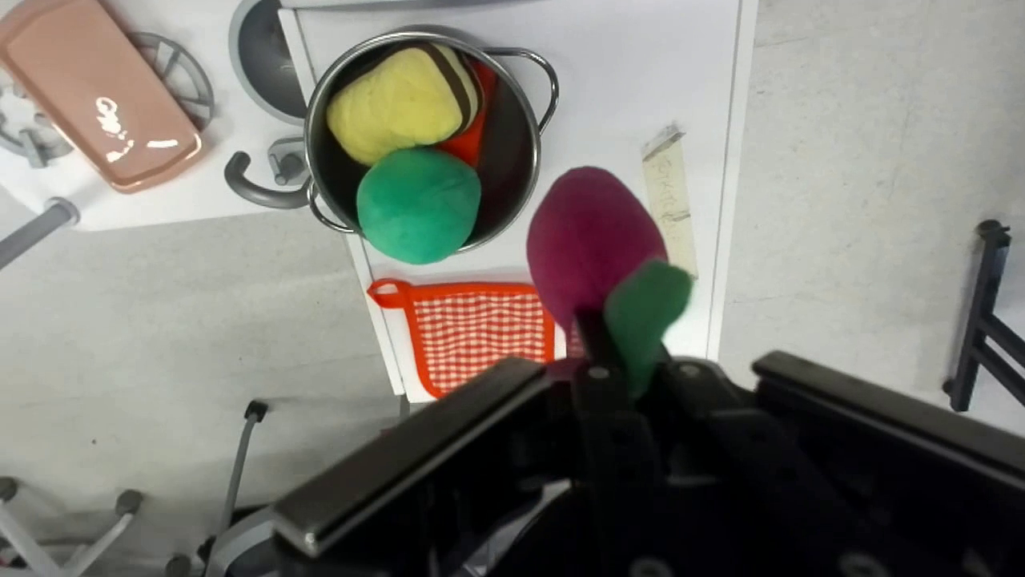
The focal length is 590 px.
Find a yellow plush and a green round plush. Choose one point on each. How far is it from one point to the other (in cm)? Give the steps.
Yellow plush: at (407, 105), depth ≈ 27.9 cm
Green round plush: at (418, 195), depth ≈ 28.9 cm
Difference across the image ≈ 4.1 cm
Depth difference = 28.9 - 27.9 = 1.0 cm
Straight-line distance = sqrt(difference across the image^2 + depth difference^2) = sqrt(4.1^2 + 1.0^2) = 4.2 cm
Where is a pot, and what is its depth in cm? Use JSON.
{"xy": [510, 143], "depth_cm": 31.5}
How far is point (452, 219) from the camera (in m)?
0.296
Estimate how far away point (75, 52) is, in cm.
65.4
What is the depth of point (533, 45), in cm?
32.4
